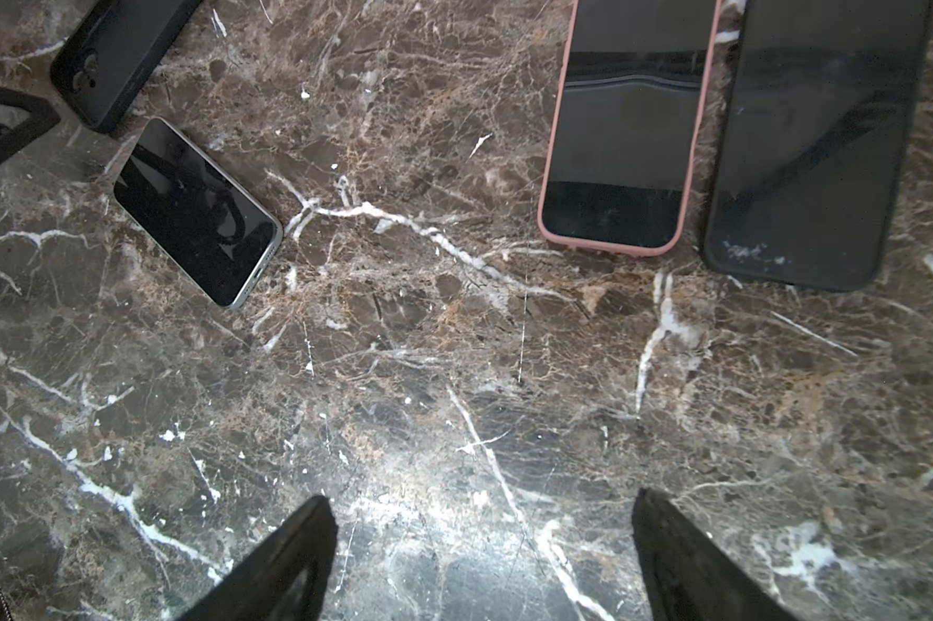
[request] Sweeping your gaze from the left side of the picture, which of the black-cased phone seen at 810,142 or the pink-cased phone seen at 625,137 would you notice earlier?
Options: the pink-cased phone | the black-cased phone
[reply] the pink-cased phone
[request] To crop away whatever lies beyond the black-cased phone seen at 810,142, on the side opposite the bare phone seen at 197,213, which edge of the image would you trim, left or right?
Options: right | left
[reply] right
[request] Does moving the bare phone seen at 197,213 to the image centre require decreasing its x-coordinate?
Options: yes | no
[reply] no
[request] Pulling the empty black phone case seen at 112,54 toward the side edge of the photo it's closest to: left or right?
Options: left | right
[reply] left
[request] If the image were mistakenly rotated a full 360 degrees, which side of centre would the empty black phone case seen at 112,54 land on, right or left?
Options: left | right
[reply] left
